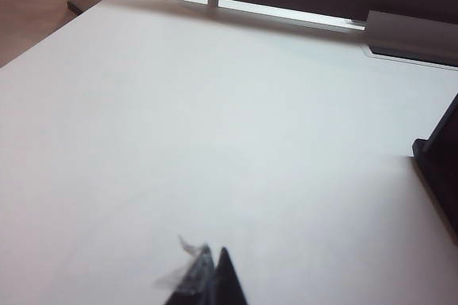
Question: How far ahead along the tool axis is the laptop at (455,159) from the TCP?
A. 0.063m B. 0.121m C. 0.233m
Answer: C.

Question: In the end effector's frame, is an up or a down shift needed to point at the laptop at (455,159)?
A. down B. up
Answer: A.

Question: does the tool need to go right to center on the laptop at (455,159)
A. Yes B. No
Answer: A.

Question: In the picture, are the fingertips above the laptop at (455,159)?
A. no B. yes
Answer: A.

